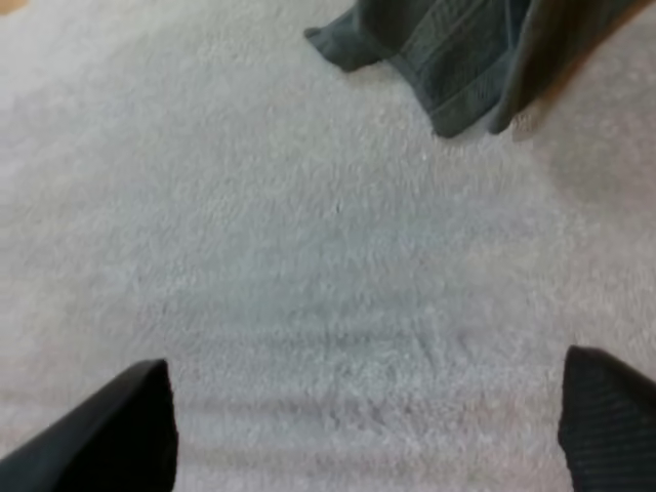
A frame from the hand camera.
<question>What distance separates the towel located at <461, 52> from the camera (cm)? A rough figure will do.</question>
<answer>38</answer>
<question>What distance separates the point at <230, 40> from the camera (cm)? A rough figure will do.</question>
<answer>53</answer>
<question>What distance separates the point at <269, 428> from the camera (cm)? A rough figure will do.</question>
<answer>37</answer>
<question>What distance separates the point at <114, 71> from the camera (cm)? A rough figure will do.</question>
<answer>62</answer>
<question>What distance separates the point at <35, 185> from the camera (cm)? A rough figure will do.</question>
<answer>61</answer>
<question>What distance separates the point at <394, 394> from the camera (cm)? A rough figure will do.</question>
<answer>34</answer>
